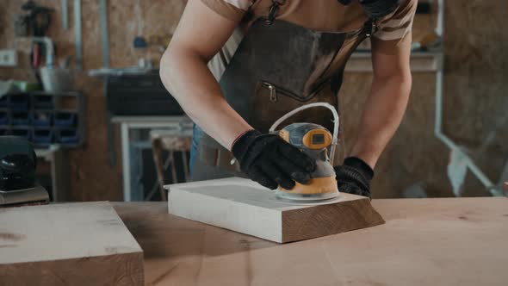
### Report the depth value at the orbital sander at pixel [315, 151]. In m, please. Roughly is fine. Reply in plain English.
The camera is 1.8 m from the orbital sander at pixel [315, 151].

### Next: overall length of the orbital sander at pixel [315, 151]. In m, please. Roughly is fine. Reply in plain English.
That's around 0.2 m.

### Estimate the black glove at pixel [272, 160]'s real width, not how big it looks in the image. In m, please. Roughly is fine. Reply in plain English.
Somewhere near 0.1 m.

